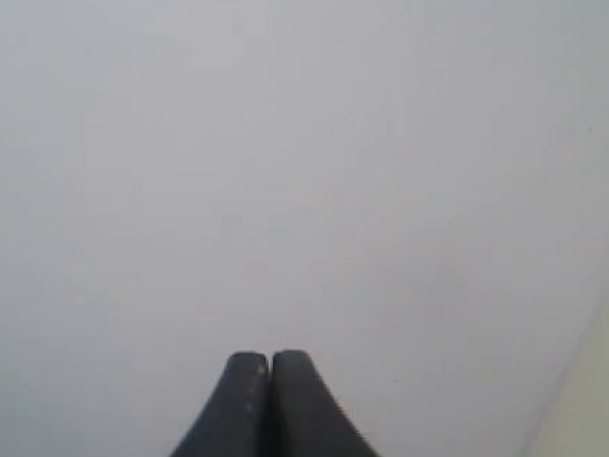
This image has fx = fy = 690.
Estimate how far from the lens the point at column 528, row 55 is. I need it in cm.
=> 62 cm
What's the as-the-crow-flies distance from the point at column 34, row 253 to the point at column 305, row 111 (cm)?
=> 27 cm
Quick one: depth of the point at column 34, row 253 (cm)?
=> 58 cm
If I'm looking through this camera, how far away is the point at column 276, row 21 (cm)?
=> 54 cm
